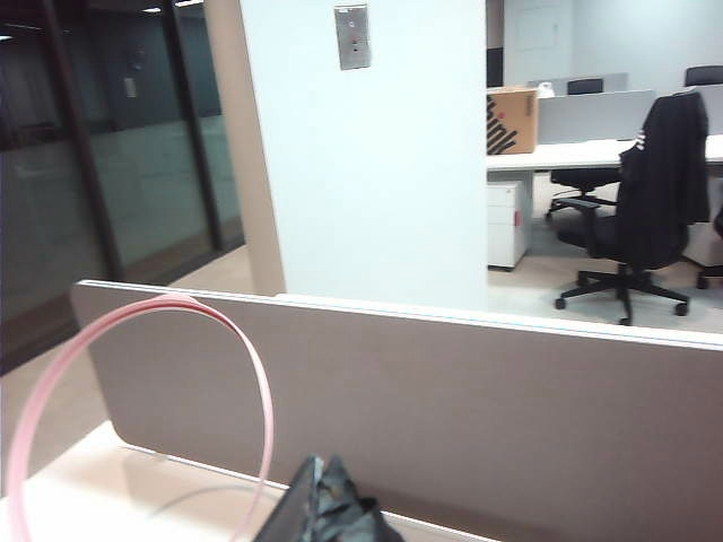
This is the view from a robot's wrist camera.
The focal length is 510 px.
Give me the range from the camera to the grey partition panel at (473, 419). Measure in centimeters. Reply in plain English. Depth: 63 centimetres.
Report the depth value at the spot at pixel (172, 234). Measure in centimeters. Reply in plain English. About 396 centimetres from the camera.
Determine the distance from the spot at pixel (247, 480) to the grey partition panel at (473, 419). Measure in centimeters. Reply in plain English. They're about 44 centimetres apart.
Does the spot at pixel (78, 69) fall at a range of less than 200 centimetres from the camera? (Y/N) N.
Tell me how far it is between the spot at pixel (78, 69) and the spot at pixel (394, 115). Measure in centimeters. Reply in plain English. About 232 centimetres.
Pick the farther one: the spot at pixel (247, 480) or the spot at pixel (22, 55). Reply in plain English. The spot at pixel (22, 55), I'd say.
